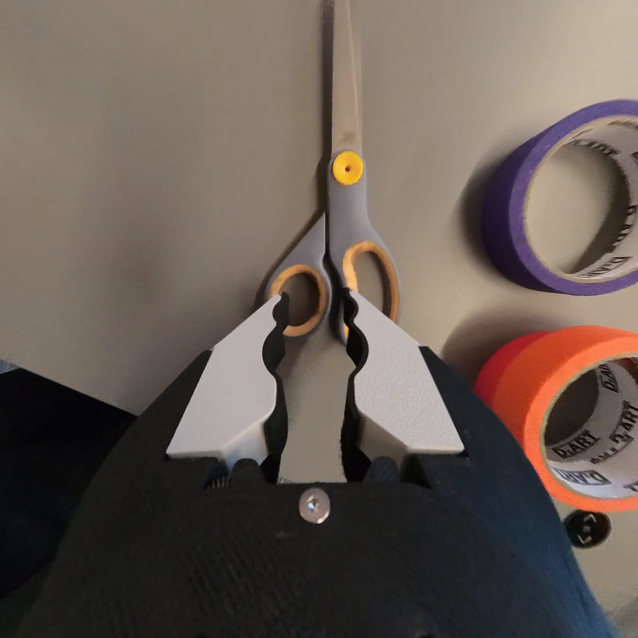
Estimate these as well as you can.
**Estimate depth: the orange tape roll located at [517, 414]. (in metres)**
0.14

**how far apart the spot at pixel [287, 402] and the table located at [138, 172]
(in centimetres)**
17

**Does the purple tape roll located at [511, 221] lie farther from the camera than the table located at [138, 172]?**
nope

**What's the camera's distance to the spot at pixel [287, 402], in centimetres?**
19

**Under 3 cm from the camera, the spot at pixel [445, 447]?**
nope

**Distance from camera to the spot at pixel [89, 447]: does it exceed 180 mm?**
yep

